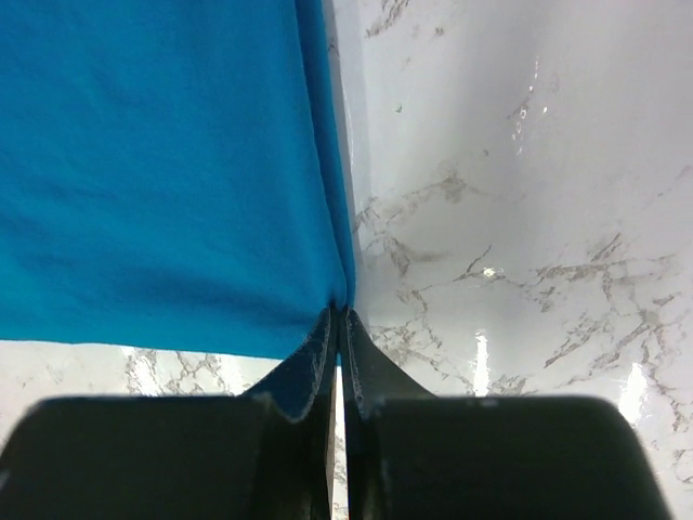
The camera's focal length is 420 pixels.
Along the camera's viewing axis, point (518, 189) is 12.0 cm out.
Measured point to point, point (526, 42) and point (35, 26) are 13.4 cm apart.
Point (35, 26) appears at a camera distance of 11.9 cm.
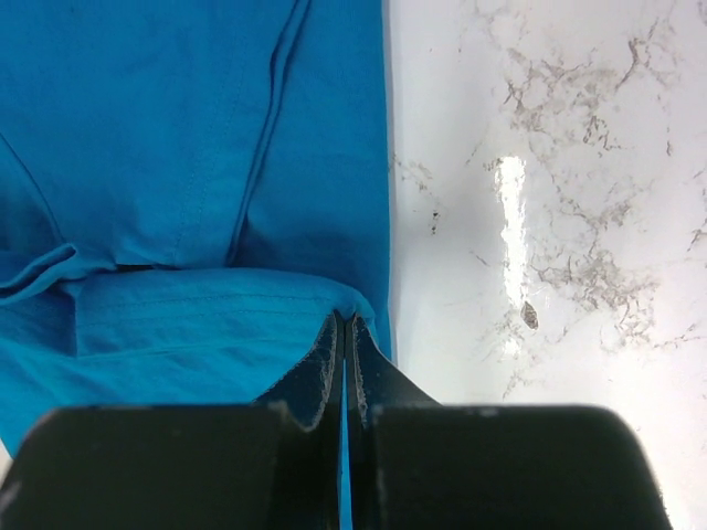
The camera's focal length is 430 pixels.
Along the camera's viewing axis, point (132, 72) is 16.8 cm out.
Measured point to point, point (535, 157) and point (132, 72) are 15.6 cm apart.
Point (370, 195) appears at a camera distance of 16.5 cm.
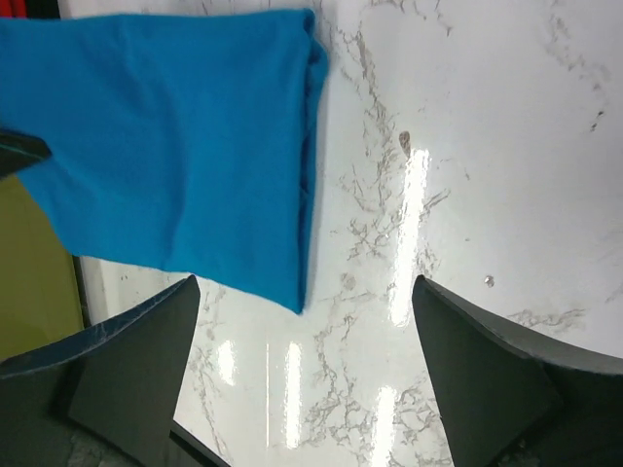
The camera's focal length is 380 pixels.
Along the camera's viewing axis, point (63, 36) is 25.3 cm out.
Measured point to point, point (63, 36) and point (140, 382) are 26.1 cm apart.
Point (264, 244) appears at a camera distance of 28.7 cm.
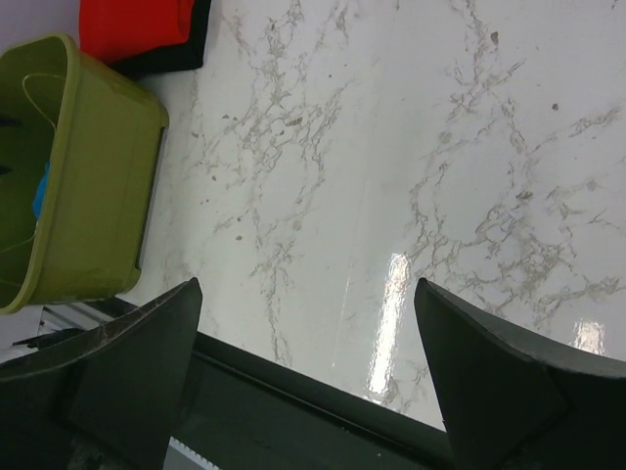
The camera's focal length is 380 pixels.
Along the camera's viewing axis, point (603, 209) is 31.2 cm out.
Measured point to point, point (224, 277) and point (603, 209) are 42.3 cm apart.
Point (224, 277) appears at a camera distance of 52.0 cm.
